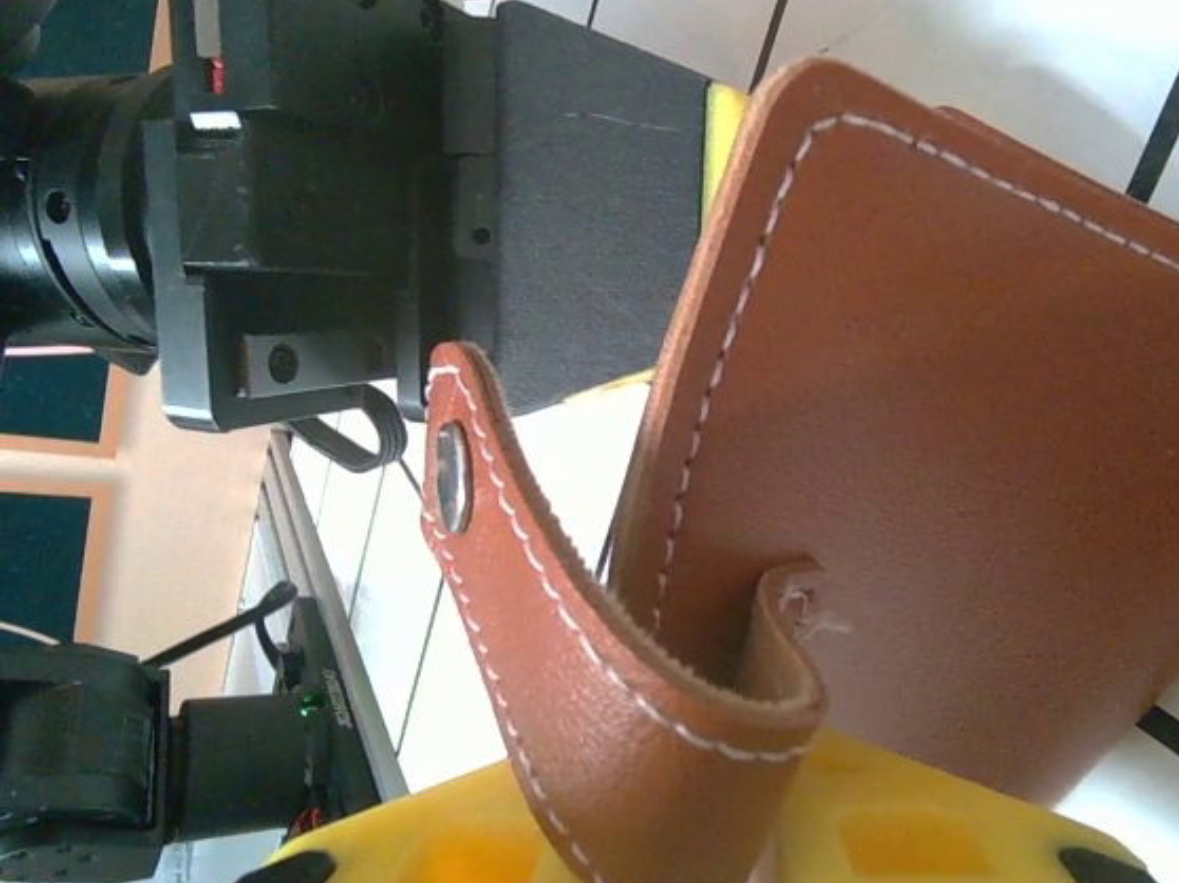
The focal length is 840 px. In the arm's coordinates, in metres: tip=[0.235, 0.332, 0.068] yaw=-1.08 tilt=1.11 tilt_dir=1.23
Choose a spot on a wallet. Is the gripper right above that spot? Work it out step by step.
Wallet: pixel (987, 431)
Going straight down, the gripper lands at: (1001, 737)
Offset right in the picture ≈ 0.037 m
Offset up in the picture ≈ 0.030 m
Picture right, in the arm's axes = (cos(yaw), sin(yaw)) = (cos(-1.08), sin(-1.08)) = (0.471, -0.882)
Picture up, in the arm's axes = (-sin(yaw), cos(yaw)) = (0.882, 0.471)
Move = offset right * picture right + offset up * picture up = 0.037 * (0.471, -0.882) + 0.030 * (0.882, 0.471) = (0.044, -0.019) m
Goal = tip + move = (0.235, 0.332) + (0.044, -0.019) = (0.279, 0.313) m
Distance to move = sqrt(0.044^2 + (-0.019)^2) = 0.048 m
Lined up (within 0.02 m)? 0.048 >= 0.02, so no
